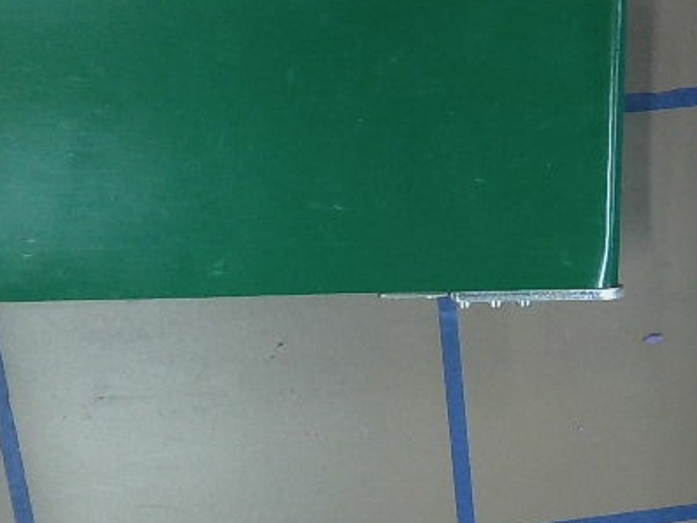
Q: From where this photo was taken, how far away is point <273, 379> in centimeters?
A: approx. 45 cm
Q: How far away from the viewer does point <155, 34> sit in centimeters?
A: approx. 36 cm
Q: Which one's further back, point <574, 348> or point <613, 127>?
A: point <574, 348>
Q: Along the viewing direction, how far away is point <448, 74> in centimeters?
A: approx. 35 cm
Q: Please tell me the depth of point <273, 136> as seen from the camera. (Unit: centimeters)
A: approx. 36 cm
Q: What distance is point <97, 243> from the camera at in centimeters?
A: approx. 37 cm
